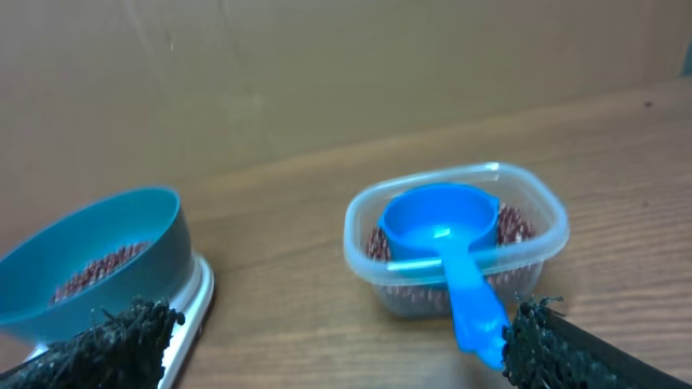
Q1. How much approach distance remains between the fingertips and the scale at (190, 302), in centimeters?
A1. about 17.8 centimeters

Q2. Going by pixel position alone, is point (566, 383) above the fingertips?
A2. no

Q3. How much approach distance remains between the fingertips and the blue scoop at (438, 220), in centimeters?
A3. about 20.2 centimeters

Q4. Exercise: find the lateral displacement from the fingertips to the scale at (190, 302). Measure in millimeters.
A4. left by 141 millimeters

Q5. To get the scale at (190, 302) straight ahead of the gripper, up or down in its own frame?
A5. down

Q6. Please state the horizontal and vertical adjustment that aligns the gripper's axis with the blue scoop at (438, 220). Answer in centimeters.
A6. right by 8.4 centimeters, down by 8.1 centimeters

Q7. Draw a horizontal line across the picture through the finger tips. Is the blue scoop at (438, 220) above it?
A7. yes

